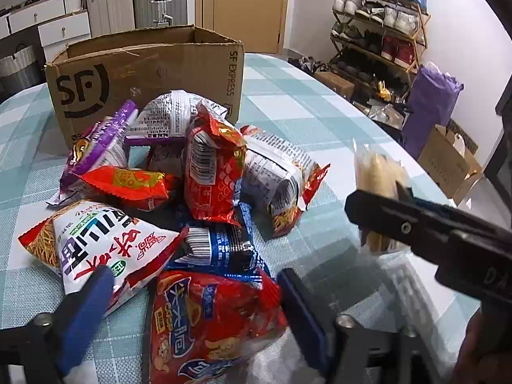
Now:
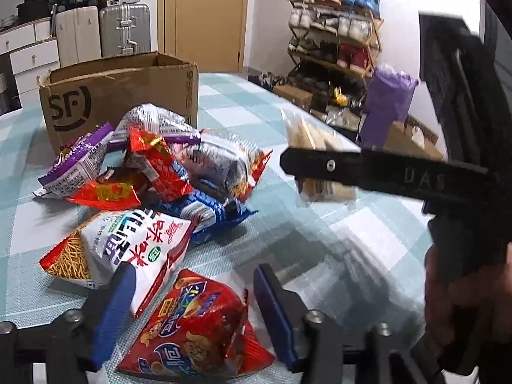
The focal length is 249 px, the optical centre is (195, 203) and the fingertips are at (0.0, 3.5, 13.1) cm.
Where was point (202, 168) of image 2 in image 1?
[242, 183]
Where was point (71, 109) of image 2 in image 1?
[84, 92]
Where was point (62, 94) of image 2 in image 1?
[73, 75]
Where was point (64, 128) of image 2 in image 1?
[76, 114]
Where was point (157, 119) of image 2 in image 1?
[188, 112]
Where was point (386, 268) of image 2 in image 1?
[434, 311]
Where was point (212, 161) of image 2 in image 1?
[256, 177]
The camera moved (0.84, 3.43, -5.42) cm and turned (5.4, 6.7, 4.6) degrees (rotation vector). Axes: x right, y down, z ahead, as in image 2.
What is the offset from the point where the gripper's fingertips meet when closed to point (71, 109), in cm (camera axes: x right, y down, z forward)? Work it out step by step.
Same point in image 1: (84, 92)
Lens distortion: too large to triangulate
Depth by eye ~ 26.3 cm
Right of the camera ~ -15.2 cm
Down from the camera ~ -11.6 cm
From the fingertips = (right, down, depth) - fingertips = (-15.2, -11.6, 26.3) - (0.0, 3.5, 13.1) = (-15.2, -15.1, 13.2) cm
If I closed now, would that point be between the fingertips? no
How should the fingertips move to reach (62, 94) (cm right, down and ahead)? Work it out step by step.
Same point in image 1: (73, 75)
Lens distortion: too large to triangulate
Depth by eye ~ 24.7 cm
Right of the camera ~ -16.0 cm
Down from the camera ~ -13.0 cm
From the fingertips = (right, down, depth) - fingertips = (-16.0, -13.0, 24.7) - (0.0, 3.5, 13.1) = (-16.0, -16.5, 11.6) cm
If I closed now, would that point be between the fingertips? no
